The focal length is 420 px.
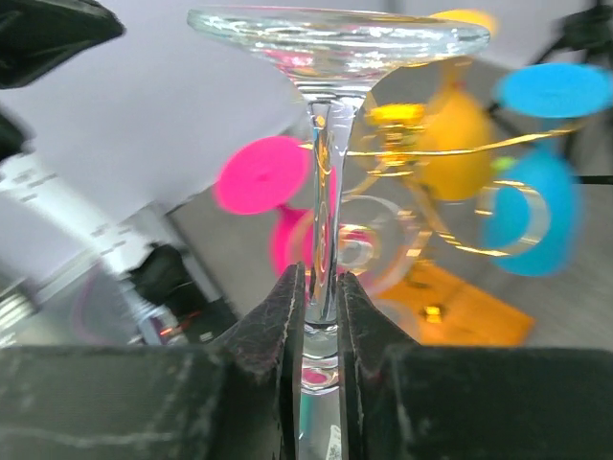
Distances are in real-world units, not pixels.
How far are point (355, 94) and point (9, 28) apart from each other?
178 mm

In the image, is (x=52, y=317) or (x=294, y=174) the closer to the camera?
(x=294, y=174)

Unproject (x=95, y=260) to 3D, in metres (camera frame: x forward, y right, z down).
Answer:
(0.869, -0.431, 0.062)

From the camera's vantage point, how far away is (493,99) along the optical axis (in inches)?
29.71

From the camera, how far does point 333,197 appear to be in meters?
0.108

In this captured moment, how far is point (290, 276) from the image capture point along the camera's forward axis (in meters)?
0.134

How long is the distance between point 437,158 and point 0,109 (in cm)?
49.9

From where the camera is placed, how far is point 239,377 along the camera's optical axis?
0.136ft

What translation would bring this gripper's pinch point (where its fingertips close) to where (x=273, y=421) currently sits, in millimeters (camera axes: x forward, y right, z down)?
(-89, -11, 10)

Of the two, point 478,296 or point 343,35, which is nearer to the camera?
point 343,35

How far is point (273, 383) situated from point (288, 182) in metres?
0.241

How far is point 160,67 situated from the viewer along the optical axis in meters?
0.788

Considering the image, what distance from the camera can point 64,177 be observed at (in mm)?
801

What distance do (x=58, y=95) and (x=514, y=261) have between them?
752 mm

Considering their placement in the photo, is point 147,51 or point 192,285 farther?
point 147,51

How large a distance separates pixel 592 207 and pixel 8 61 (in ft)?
2.153

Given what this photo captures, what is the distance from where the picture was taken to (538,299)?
516 mm

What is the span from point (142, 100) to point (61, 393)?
2.828 ft

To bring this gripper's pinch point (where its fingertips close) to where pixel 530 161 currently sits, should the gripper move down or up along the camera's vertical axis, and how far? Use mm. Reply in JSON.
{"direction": "up", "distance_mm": 72}

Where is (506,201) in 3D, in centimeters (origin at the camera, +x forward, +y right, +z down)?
(33.9, 16.9, -2.4)

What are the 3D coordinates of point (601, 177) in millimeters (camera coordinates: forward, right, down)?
(469, 350, -62)

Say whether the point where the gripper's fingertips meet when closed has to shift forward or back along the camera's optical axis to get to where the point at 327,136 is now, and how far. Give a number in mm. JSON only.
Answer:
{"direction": "back", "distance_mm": 49}

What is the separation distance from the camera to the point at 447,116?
37.7cm

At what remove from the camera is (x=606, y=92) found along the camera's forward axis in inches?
10.16

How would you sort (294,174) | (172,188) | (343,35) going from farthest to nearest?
(172,188) → (294,174) → (343,35)

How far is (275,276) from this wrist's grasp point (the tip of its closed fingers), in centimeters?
54.4

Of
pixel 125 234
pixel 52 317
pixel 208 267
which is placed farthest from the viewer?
pixel 52 317
